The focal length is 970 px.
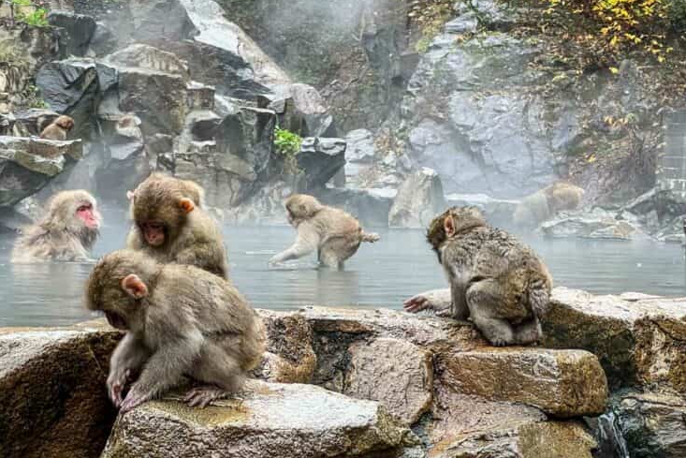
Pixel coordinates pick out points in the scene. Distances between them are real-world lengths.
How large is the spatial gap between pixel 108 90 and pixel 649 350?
11.0 metres

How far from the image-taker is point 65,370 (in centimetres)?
303

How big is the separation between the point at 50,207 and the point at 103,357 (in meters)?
5.81

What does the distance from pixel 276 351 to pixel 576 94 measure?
1619cm

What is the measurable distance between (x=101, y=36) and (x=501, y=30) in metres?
8.46

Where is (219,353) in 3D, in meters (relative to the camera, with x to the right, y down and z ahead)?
(-0.38, 0.38, 3.00)

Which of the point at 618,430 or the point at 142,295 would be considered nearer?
the point at 142,295

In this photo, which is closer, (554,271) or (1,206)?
(554,271)

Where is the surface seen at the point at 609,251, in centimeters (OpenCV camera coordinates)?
(310, 26, 1144)

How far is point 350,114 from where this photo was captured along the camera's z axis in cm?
2186

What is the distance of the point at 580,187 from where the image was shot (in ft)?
58.0

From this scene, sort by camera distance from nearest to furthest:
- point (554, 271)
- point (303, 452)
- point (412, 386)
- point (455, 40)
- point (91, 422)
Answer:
point (303, 452) → point (91, 422) → point (412, 386) → point (554, 271) → point (455, 40)

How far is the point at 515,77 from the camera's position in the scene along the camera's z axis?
1968 cm

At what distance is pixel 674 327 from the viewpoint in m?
4.74

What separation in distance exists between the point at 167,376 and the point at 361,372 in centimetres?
152

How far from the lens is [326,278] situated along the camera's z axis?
7.98 metres

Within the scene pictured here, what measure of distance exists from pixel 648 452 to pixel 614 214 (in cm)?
1132

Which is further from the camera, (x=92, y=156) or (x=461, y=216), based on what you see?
(x=92, y=156)

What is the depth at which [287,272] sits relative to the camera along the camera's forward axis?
8.35m

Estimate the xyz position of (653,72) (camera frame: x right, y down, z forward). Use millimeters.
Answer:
(6048, -3046, 19147)

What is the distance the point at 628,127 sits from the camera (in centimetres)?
1833

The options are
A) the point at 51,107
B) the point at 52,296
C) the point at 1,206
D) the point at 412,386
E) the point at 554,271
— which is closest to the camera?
the point at 412,386

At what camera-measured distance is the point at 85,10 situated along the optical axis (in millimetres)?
16729
